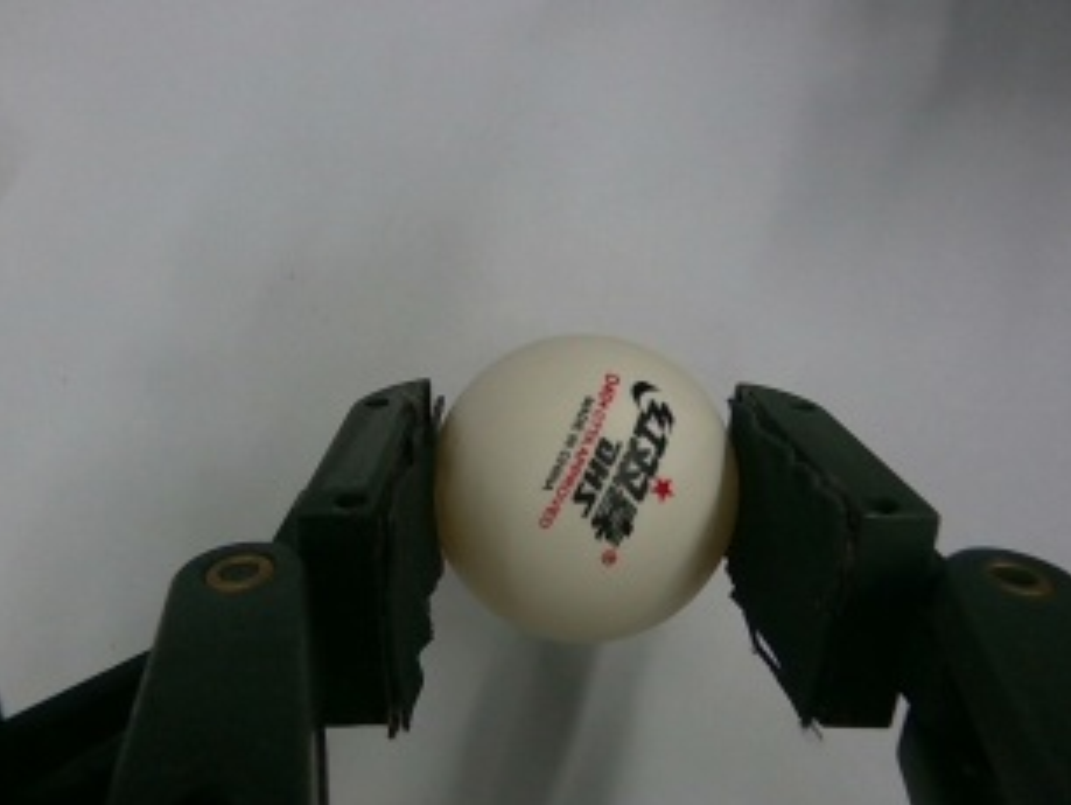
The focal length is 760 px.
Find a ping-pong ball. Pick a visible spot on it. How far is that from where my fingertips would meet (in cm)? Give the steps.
Where the fingertips would meet: at (575, 471), depth ≈ 11.4 cm
Ping-pong ball: at (586, 481), depth ≈ 7.6 cm
Forward = object depth − fingertip depth = 7.6 − 11.4 = -3.8 cm
Right of the fingertips ≈ -0.2 cm
Down from the fingertips ≈ -0.1 cm
Straight-line distance = √(forward² + right² + down²) = √((-3.8)² + (-0.2)² + (-0.1)²) = 3.8 cm
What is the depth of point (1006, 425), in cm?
15.7
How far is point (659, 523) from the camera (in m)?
0.078
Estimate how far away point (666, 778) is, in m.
0.135
